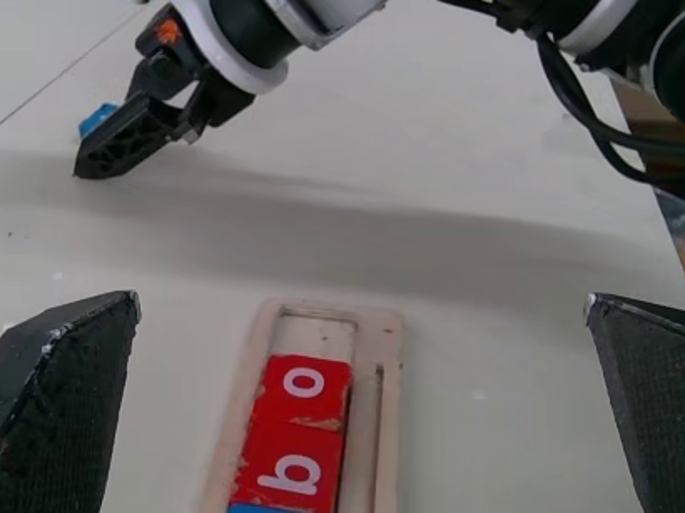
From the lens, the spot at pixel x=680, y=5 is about 253 mm away.
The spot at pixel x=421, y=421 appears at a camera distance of 231 mm.
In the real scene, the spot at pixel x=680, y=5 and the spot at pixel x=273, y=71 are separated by 168 mm, point to point.
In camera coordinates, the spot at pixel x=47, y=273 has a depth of 269 mm.
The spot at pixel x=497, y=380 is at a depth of 249 mm.
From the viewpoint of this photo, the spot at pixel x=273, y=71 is 306 mm away.
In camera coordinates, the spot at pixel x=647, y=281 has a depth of 309 mm.
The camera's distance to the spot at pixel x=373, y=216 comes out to 327 mm.
